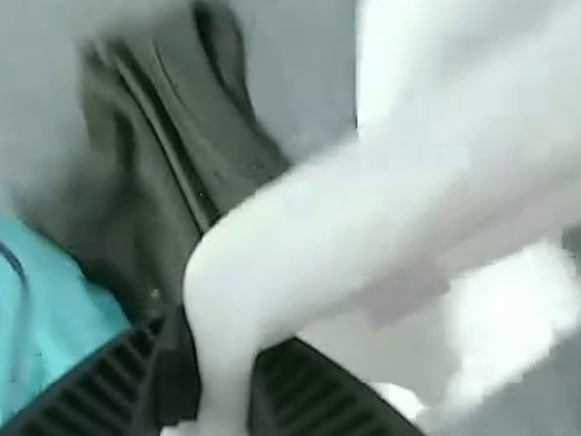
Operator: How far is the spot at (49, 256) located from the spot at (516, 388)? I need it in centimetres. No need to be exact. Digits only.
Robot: 19
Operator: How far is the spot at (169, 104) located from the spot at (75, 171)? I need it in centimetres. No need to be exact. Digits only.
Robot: 7
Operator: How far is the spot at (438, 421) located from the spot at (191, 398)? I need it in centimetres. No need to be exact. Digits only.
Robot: 19
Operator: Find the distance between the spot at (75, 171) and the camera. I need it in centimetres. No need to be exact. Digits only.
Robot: 36
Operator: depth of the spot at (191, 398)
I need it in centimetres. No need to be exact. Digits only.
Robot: 12
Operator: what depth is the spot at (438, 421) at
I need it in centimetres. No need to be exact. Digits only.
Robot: 29
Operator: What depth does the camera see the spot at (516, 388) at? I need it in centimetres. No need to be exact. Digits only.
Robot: 28
